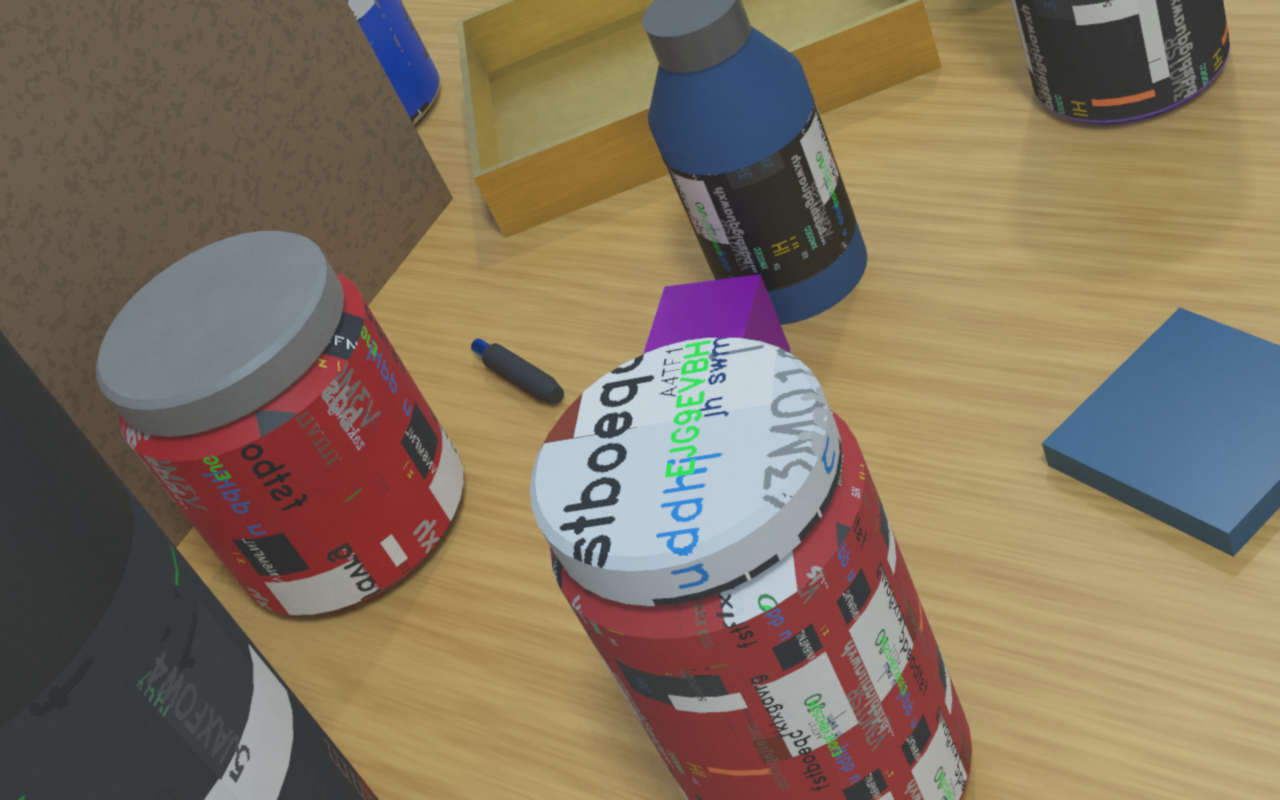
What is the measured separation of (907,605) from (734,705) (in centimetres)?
4.7

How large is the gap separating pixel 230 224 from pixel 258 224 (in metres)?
0.013

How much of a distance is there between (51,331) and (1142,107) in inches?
14.09

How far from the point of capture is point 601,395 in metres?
0.378

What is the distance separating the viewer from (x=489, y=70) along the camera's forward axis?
2.470 ft

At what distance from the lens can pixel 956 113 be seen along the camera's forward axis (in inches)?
24.34

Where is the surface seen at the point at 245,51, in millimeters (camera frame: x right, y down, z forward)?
(-136, -120, 601)

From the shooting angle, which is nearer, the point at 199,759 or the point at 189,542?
the point at 199,759

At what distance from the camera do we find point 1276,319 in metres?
0.495

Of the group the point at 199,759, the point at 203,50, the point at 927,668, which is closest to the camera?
the point at 199,759

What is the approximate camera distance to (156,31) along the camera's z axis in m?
0.569

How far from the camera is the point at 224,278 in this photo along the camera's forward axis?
522 mm

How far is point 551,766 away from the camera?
1.554ft

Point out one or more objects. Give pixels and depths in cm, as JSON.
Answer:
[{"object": "jar", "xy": [281, 422], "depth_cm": 49.4}]

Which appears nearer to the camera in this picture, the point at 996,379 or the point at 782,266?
the point at 996,379

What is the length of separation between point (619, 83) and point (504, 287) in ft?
0.386

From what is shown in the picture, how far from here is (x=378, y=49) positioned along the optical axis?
71.9 cm

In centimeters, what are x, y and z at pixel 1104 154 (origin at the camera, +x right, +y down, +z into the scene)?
(15.3, -8.1, 57.4)
